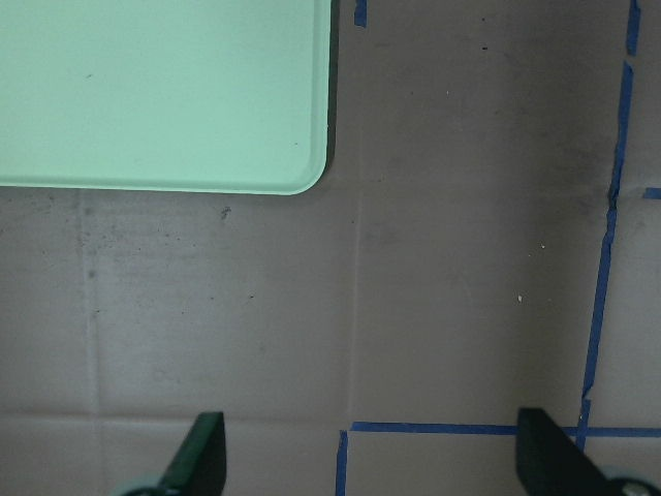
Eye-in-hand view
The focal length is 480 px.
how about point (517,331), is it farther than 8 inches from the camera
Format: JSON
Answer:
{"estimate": true}
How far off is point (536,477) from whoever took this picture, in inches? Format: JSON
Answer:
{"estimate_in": 5.2}
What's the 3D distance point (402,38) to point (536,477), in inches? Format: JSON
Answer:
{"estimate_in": 14.7}
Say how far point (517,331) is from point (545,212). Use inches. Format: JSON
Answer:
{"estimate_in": 4.5}
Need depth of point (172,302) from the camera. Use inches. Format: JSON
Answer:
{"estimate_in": 17.8}
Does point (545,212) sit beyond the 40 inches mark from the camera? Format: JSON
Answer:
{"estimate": false}
